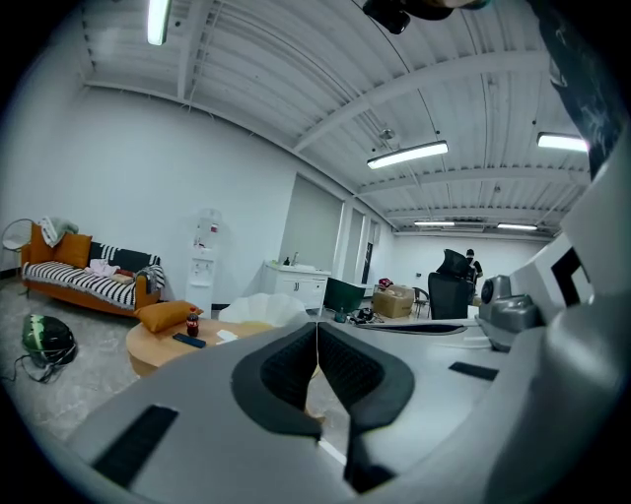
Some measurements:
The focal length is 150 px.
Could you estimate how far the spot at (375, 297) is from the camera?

3.181 meters

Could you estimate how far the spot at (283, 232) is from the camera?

2.370 meters

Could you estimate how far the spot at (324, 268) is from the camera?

3.210 meters

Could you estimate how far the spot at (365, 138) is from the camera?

1.832 meters

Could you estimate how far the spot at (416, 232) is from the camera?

4.143 meters

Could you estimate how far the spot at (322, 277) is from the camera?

2.391 meters

